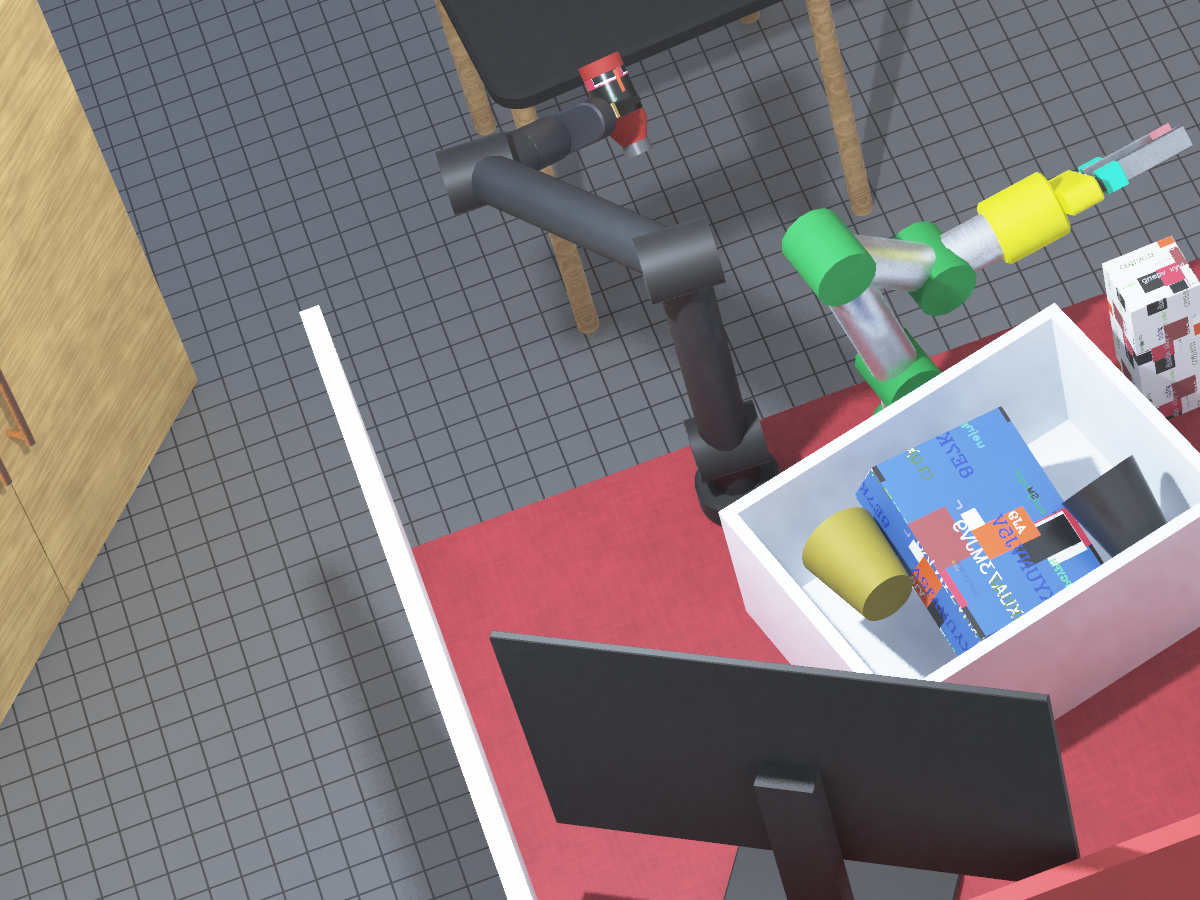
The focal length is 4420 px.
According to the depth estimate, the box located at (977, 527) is 14 feet from the camera.
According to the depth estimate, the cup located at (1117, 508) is 14 feet from the camera.
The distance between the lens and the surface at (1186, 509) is 14 feet.
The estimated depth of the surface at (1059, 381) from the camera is 15 feet.
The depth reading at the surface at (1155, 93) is 18 feet.
